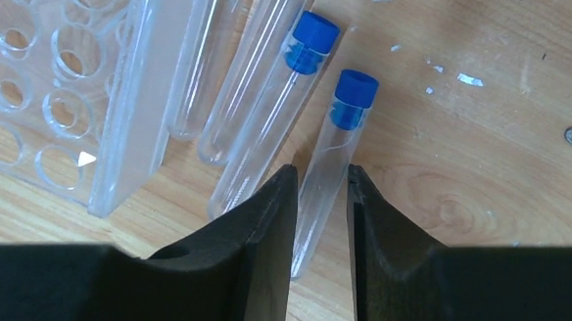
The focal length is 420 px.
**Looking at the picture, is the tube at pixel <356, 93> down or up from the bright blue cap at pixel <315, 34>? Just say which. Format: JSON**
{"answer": "down"}

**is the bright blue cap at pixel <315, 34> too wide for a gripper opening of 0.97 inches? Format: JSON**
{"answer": false}

